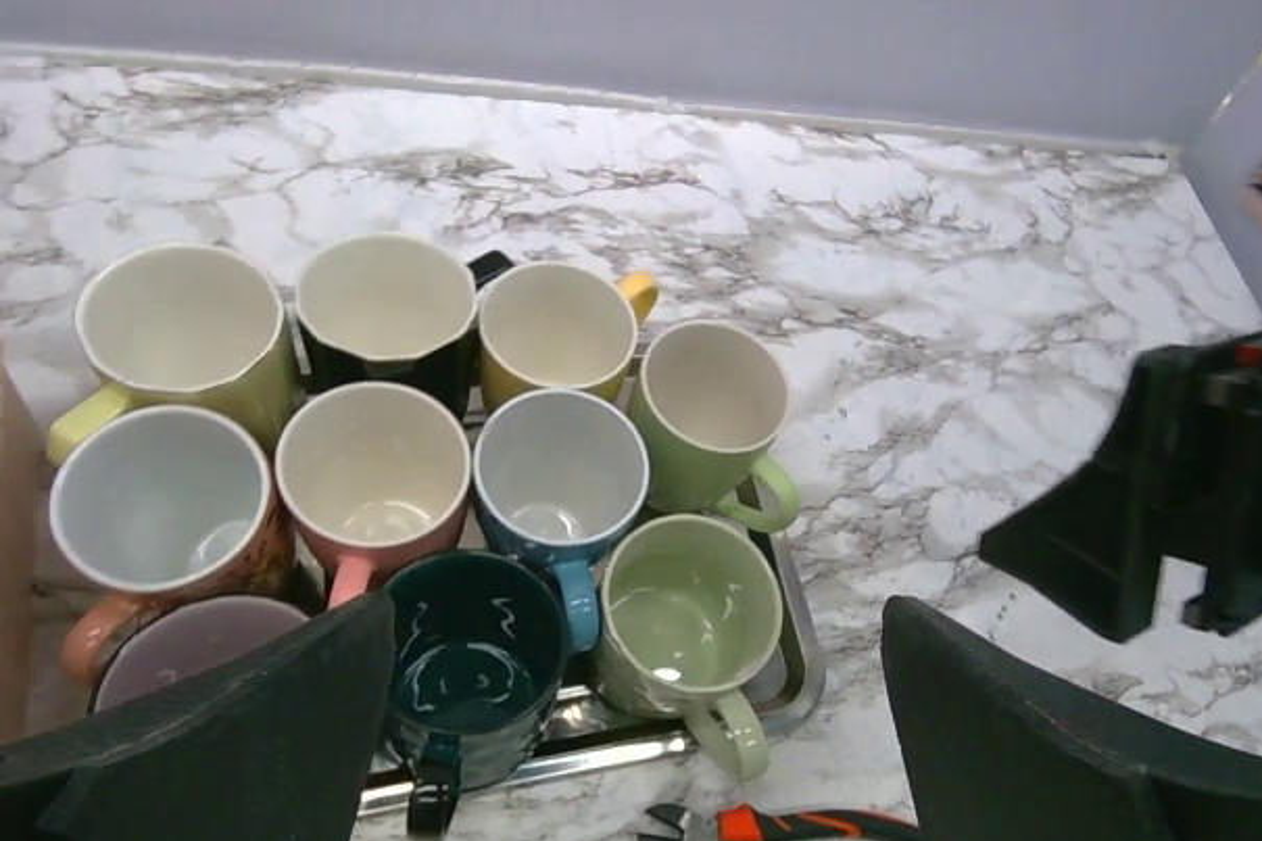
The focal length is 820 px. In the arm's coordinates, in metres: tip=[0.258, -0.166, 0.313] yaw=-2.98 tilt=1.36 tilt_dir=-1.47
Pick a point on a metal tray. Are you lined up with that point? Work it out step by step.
Metal tray: pixel (587, 739)
Spot straight below the gripper: (508, 820)
Error right in the image ≈ 0.037 m
Error up in the image ≈ 0.041 m
Image right, in the arm's axes = (cos(yaw), sin(yaw)) = (cos(-2.98), sin(-2.98)) = (-0.987, -0.161)
Image up, in the arm's axes = (-sin(yaw), cos(yaw)) = (0.161, -0.987)
Move = error right × image right + error up × image up = 0.037 × (-0.987, -0.161) + 0.041 × (0.161, -0.987) = (-0.030, -0.046) m
Target = tip + move = (0.258, -0.166) + (-0.030, -0.046) = (0.228, -0.212) m
Length of the move = √((-0.030)² + (-0.046)²) = 0.055 m
Lined up (within 0.02 m)? 0.055 ≥ 0.02, so no
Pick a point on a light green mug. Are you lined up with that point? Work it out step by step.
Light green mug: pixel (693, 606)
Spot straight below the gripper: (508, 820)
Error right in the image ≈ 0.094 m
Error up in the image ≈ 0.118 m
Image right, in the arm's axes = (cos(yaw), sin(yaw)) = (cos(-2.98), sin(-2.98)) = (-0.987, -0.161)
Image up, in the arm's axes = (-sin(yaw), cos(yaw)) = (0.161, -0.987)
Move = error right × image right + error up × image up = 0.094 × (-0.987, -0.161) + 0.118 × (0.161, -0.987) = (-0.074, -0.132) m
Target = tip + move = (0.258, -0.166) + (-0.074, -0.132) = (0.184, -0.298) m
Length of the move = √((-0.074)² + (-0.132)²) = 0.151 m
Lined up (within 0.02 m)? 0.151 ≥ 0.02, so no
